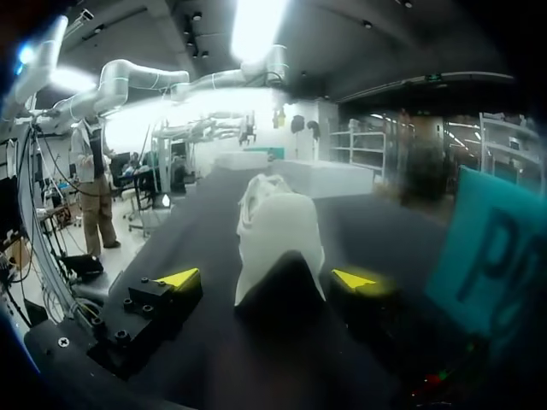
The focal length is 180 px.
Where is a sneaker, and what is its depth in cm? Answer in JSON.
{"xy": [275, 231], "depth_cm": 13.0}
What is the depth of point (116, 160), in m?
3.520
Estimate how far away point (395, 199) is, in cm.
299.0
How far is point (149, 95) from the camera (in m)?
3.354
